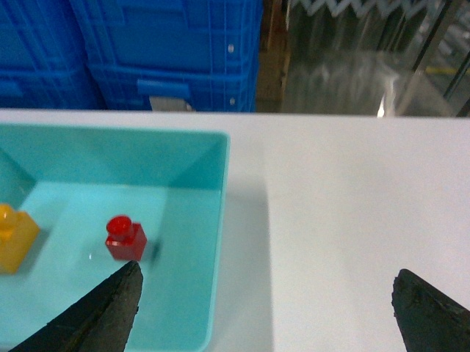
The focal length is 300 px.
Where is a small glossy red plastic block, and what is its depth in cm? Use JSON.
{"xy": [126, 241], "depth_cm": 31.5}
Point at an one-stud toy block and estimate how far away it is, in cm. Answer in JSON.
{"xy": [18, 229], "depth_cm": 32.8}
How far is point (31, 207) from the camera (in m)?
0.39
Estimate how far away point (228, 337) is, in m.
0.29
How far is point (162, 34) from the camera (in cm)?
50.3
